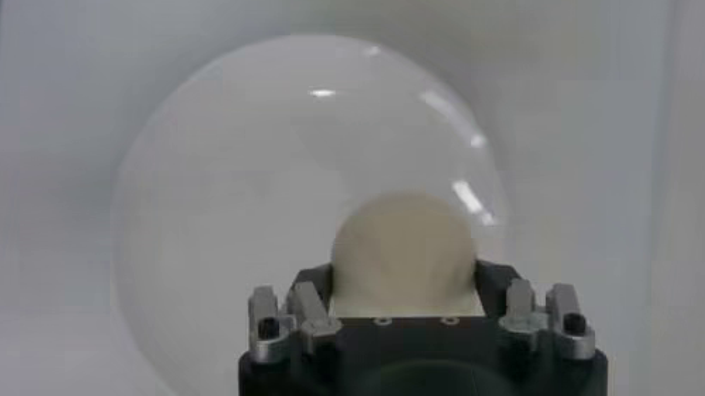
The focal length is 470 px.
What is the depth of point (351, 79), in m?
0.38
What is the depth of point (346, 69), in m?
0.38
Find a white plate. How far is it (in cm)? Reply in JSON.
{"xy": [313, 126], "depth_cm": 38.2}
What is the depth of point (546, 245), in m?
0.46
